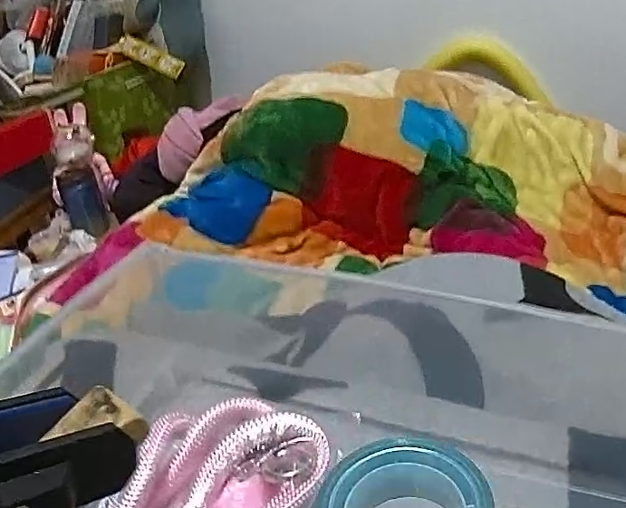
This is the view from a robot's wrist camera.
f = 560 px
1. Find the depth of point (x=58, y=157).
It's roughly 43.6 inches from the lens.
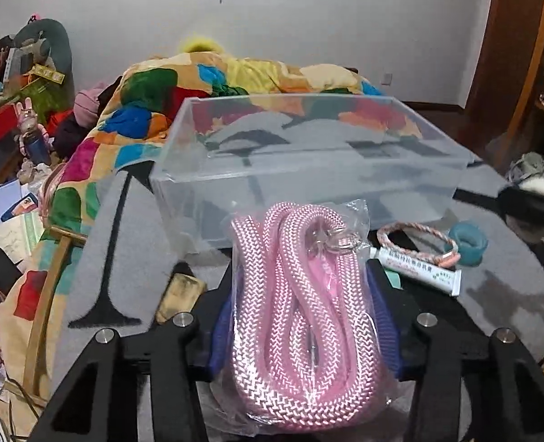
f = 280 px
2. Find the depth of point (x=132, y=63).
It's roughly 53.6 inches from the lens.
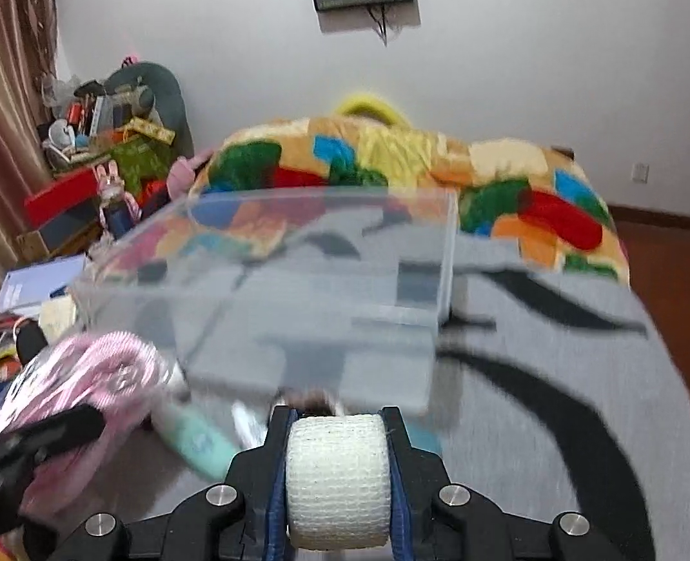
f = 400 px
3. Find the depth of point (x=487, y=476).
It's roughly 6.7 inches from the lens.
